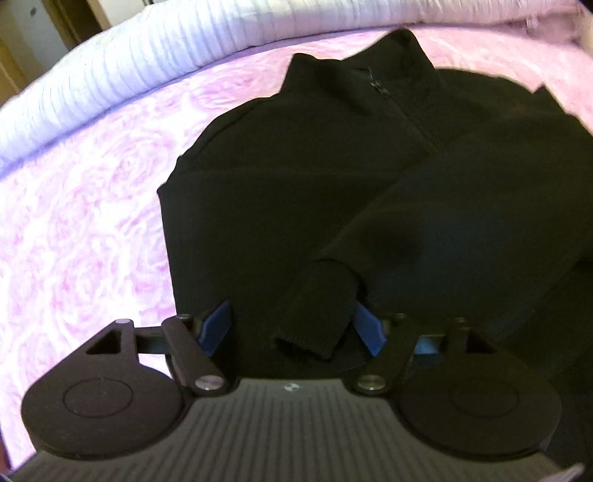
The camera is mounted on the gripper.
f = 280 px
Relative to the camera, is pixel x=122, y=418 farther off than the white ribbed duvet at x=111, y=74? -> No
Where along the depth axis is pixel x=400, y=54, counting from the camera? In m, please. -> 0.254 m
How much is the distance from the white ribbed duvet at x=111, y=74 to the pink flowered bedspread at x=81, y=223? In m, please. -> 0.238 m
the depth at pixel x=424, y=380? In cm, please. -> 6.1 cm
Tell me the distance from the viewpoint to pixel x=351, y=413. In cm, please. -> 5.3 cm
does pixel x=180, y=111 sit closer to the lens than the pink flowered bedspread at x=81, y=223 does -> No
